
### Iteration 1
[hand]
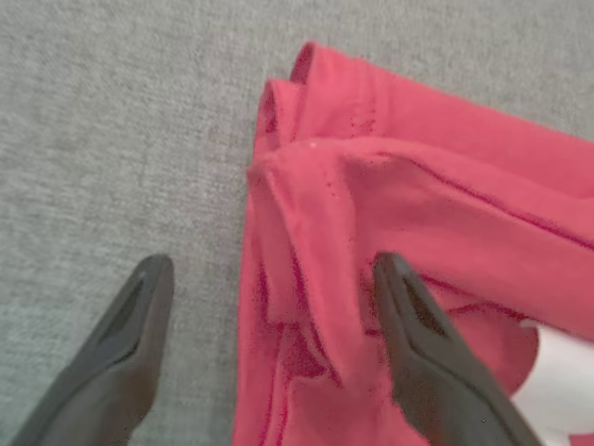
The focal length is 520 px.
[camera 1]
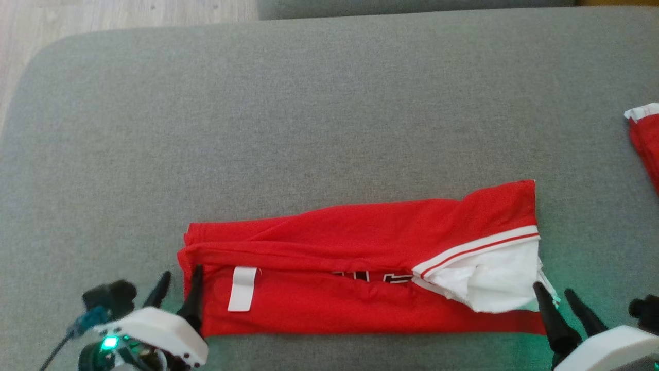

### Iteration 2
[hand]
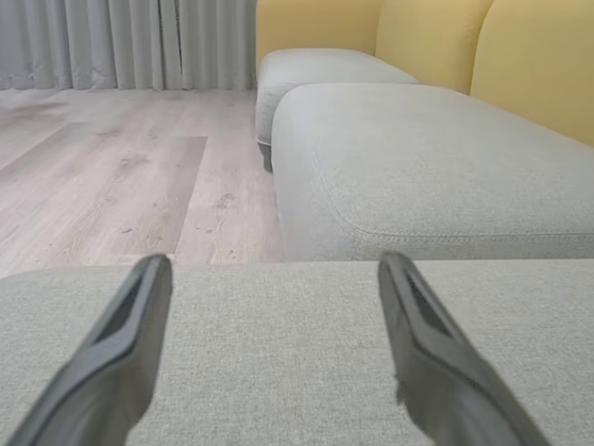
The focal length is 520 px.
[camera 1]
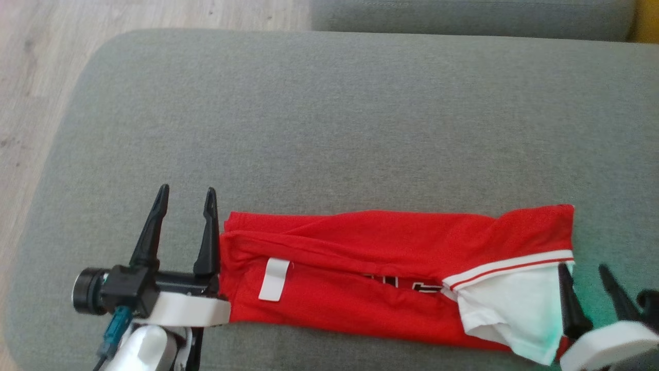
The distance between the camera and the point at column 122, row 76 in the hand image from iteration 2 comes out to 3540 mm.
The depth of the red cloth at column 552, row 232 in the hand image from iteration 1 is 117 mm.
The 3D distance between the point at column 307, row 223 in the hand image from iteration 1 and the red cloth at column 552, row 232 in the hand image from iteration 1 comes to 58 mm.
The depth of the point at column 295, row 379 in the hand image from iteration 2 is 301 mm.
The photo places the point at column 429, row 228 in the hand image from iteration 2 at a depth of 625 mm.
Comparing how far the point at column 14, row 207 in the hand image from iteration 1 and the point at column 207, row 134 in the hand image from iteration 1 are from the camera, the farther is the point at column 207, row 134 in the hand image from iteration 1.
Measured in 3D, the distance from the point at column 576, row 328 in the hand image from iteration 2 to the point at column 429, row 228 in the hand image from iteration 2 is 282 mm.
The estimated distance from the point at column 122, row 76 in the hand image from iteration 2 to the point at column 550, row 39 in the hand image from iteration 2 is 2991 mm.
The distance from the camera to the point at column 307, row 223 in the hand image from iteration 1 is 95 mm.
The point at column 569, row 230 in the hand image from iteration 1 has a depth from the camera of 117 mm.
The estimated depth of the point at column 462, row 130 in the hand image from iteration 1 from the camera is 129 mm.
